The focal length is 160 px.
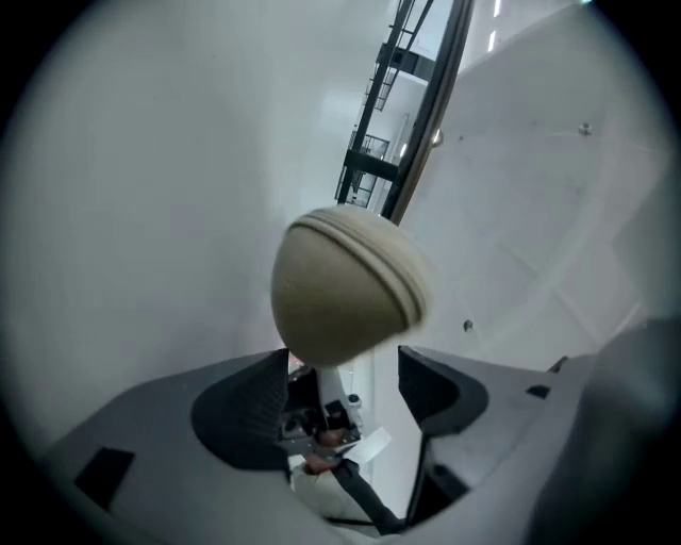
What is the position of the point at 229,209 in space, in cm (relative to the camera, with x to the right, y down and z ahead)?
(-6.8, -3.8, 8.1)

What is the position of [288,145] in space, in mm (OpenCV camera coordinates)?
(-47, -110, 114)

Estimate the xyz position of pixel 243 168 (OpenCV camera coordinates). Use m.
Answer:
(-0.060, -0.062, 0.078)

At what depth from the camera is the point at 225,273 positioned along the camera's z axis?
0.096 metres

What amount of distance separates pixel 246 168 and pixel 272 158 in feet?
0.104

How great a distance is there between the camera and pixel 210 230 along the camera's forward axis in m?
0.072

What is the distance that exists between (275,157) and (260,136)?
2.6 cm

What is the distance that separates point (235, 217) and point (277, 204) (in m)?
0.058

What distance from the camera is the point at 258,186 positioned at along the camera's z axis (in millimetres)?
100

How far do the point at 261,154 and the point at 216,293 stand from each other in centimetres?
9.8

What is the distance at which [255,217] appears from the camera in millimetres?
113

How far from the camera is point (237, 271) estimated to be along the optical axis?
113 millimetres

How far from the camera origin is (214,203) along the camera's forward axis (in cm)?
6.8

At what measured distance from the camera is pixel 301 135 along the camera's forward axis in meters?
0.125

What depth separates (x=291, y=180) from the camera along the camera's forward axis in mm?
149

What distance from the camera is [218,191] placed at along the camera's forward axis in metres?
0.067

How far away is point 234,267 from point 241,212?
41 millimetres
